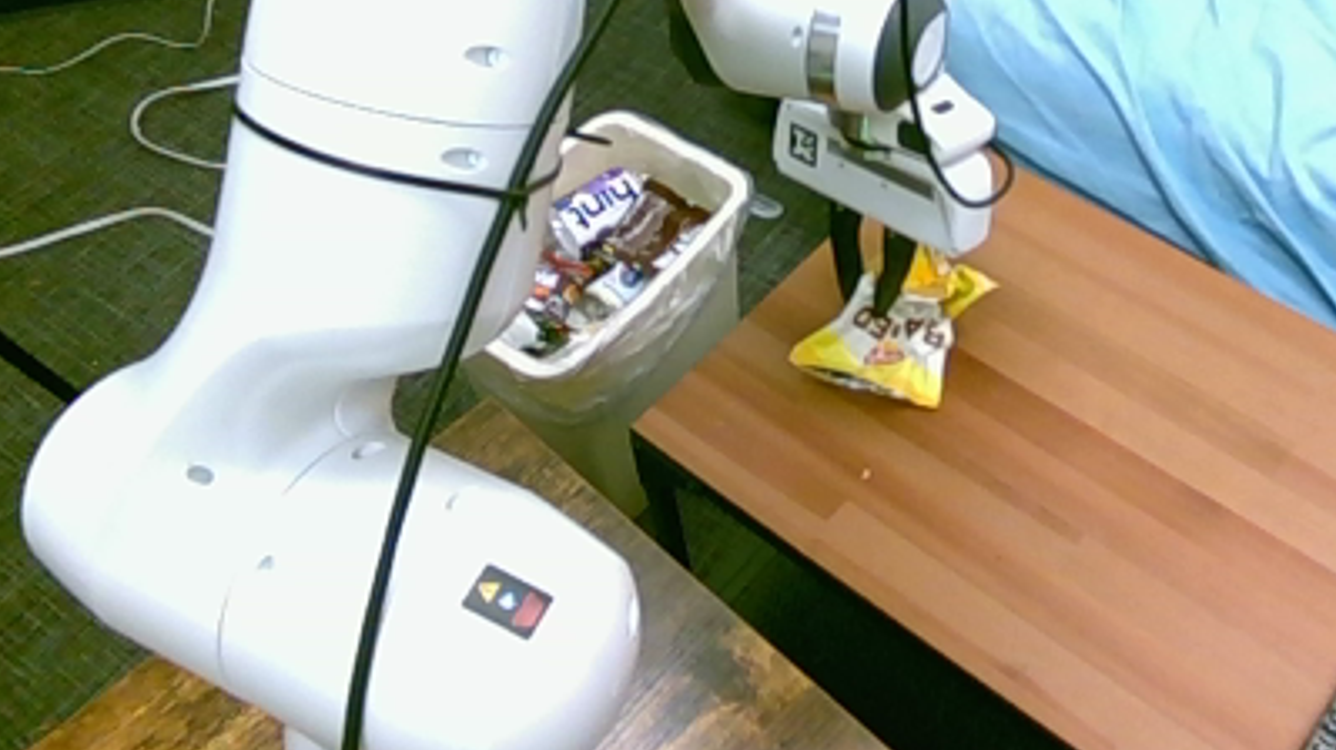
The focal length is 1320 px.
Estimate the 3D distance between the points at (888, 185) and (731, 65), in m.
0.187
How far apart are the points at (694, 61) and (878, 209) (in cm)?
21.4
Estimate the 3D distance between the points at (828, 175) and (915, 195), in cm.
9.2
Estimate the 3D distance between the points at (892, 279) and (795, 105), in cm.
16.0
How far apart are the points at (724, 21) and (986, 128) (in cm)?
22.3
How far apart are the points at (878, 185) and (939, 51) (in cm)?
15.3
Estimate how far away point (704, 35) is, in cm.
87.6
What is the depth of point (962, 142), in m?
0.958
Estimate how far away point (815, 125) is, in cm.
105.7
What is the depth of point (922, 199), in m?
0.995
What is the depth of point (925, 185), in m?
0.992
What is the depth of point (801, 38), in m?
0.864
